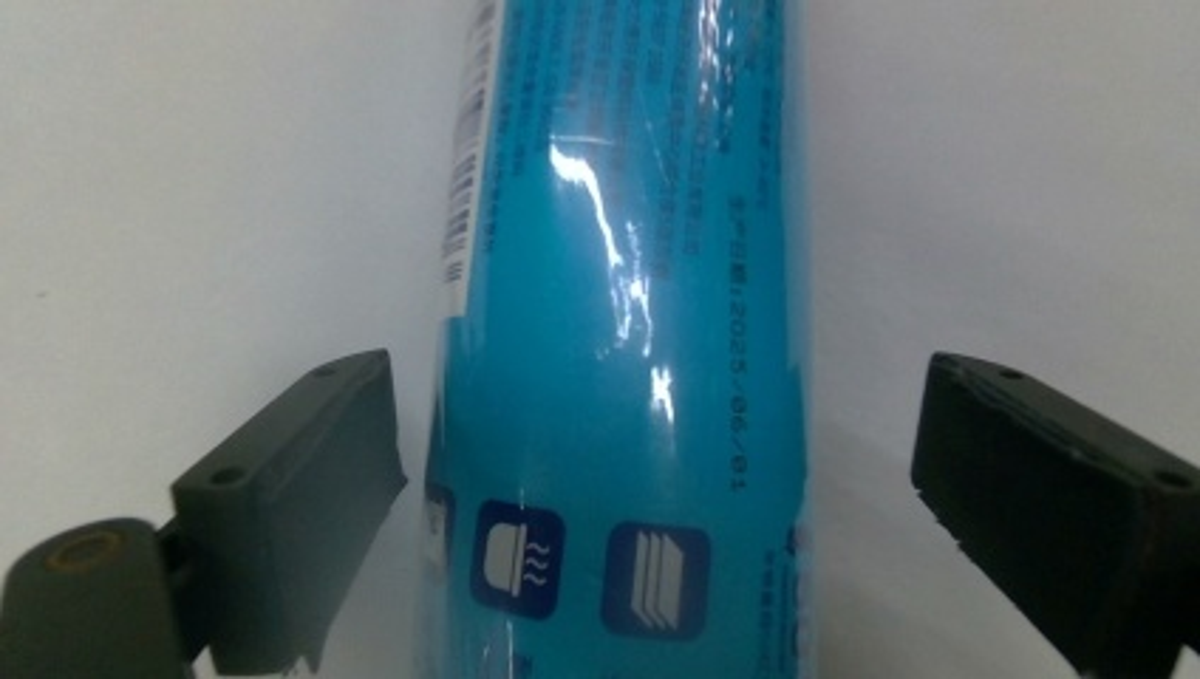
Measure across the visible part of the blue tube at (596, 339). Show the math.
Physical span ≈ 4.6 cm
Edges: (445, 339), (791, 339)
Span in the image = 791 - 445 = 346 px
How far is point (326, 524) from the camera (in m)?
0.07
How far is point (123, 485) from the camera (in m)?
0.13
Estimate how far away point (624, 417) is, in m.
0.07
